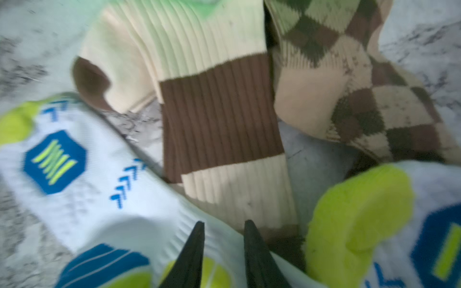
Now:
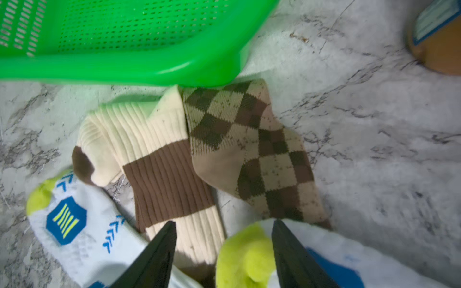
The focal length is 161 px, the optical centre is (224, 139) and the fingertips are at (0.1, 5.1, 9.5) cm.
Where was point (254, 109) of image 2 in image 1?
[371, 21]
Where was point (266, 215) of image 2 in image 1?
[386, 160]
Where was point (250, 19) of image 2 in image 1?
out of view
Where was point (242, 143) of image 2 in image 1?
[349, 65]
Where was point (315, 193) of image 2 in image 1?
[454, 138]
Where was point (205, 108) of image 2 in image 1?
[302, 8]
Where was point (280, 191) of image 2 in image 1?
[410, 129]
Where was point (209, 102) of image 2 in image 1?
[307, 1]
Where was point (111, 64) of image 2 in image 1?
out of view
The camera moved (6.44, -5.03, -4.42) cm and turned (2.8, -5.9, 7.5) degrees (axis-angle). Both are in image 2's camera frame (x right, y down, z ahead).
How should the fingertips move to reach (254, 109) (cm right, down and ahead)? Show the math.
Match in image 1: (371, 21)
Lens distortion: small
Corrected for the turn = (371, 21) rotated by (-2.8, 5.9, -7.5) degrees = (380, 2)
Parallax in x = 380 − 254 = 126 px
Pixels from centre = 380 − 224 = 156 px
Depth = (focal length × move right − pixels from centre × move ahead) ÷ parallax = (161 × 6.44 − 156 × (-4.42)) ÷ 126 = (1036.84 − (-689.52)) ÷ 126 = 1726.36 ÷ 126 = 13.7 cm
Right of the camera ≈ 2.5 cm
Down from the camera ≈ -2.4 cm
Offset = (right, down, depth) − fingertips = (2.5, -2.4, 13.7) − (0.1, 5.1, 9.5) = (2.4, -7.5, 4.2) cm
Between the fingers? no
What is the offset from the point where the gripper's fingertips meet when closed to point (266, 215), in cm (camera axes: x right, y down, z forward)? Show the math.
Match in image 1: (386, 160)
Lens distortion: small
Corrected for the turn = (386, 160) rotated by (-2.8, 5.9, -7.5) degrees = (426, 146)
Parallax in x = 426 − 266 = 160 px
Pixels from centre = 426 − 224 = 202 px
Depth = (focal length × move right − pixels from centre × move ahead) ÷ parallax = (161 × 6.44 − 202 × (-4.42)) ÷ 160 = (1036.84 − (-892.84)) ÷ 160 = 1929.68 ÷ 160 = 12.1 cm
Right of the camera ≈ 3.1 cm
Down from the camera ≈ 5.3 cm
Offset = (right, down, depth) − fingertips = (3.1, 5.3, 12.1) − (0.1, 5.1, 9.5) = (3.0, 0.2, 2.6) cm
Between the fingers? no
